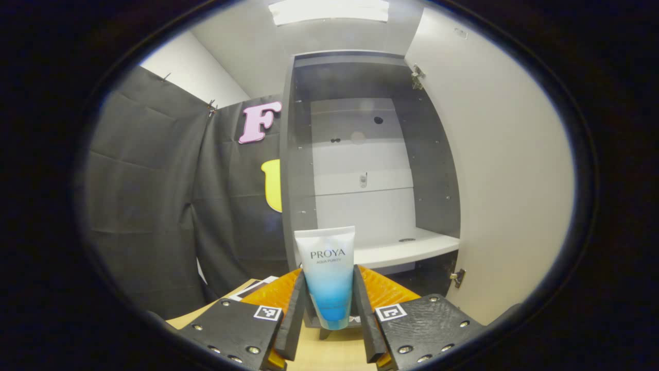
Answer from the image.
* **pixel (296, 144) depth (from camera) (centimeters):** 40.7
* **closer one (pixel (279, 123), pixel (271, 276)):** pixel (271, 276)
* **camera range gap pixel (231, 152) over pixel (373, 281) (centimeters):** 87.8
